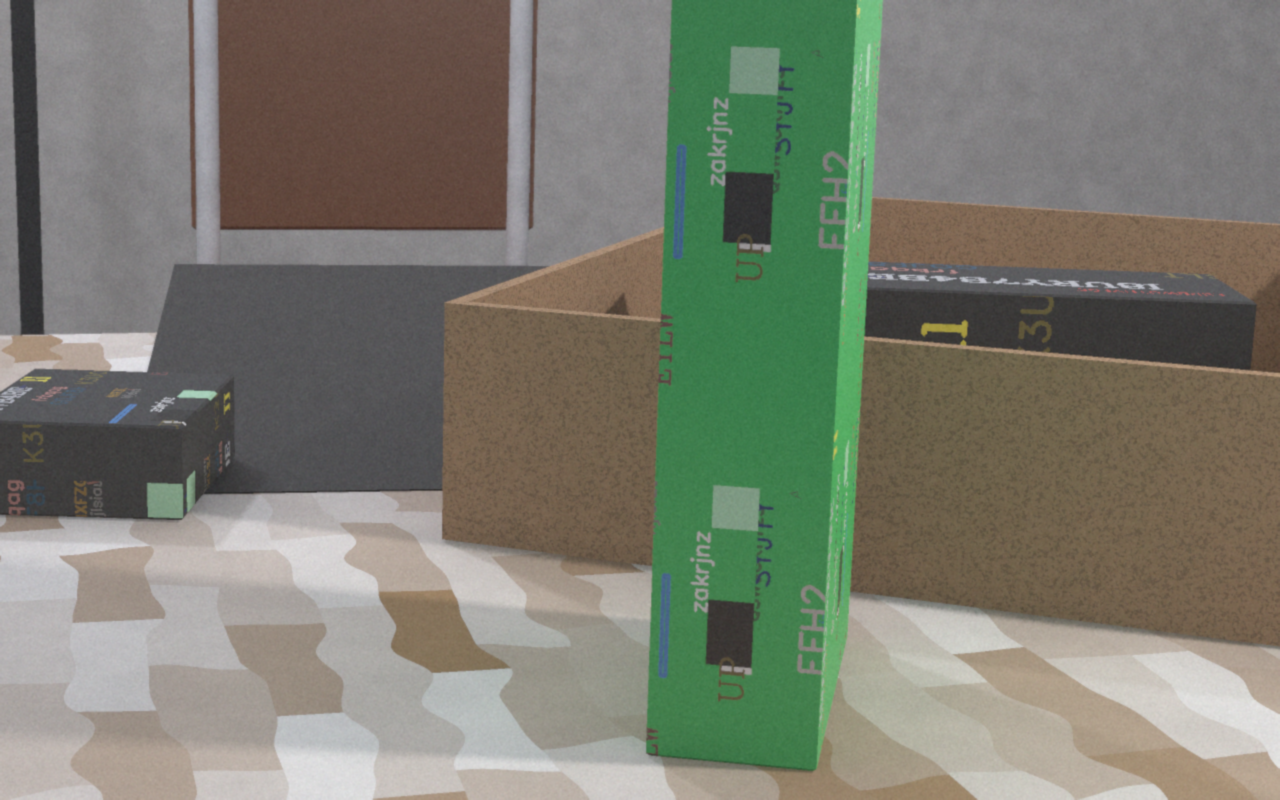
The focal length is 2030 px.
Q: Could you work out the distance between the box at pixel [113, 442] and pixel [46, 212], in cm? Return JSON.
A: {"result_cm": 375.9}
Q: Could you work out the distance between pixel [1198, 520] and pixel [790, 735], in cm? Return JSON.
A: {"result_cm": 16.1}
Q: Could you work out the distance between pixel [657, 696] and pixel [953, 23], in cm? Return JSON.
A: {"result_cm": 428.9}
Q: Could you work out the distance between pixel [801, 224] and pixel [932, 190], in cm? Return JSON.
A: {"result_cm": 430.0}
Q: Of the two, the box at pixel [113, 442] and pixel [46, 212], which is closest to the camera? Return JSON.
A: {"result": "box at pixel [113, 442]"}
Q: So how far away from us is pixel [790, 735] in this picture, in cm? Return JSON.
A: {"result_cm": 46.0}
